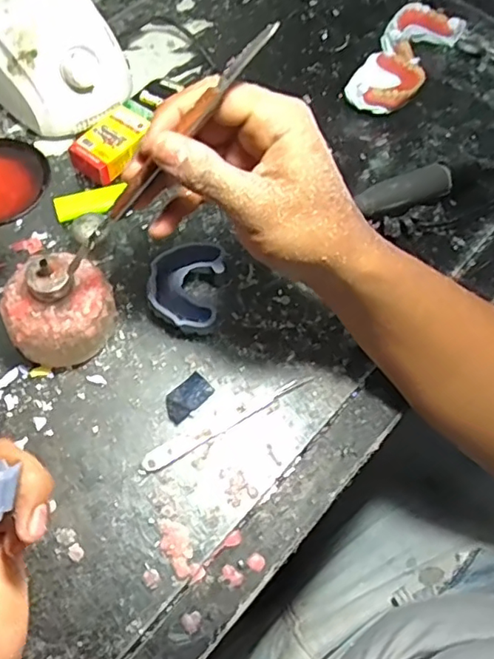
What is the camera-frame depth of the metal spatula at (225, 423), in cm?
39.9
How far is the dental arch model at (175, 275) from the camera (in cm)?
43.3
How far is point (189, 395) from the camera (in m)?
0.404
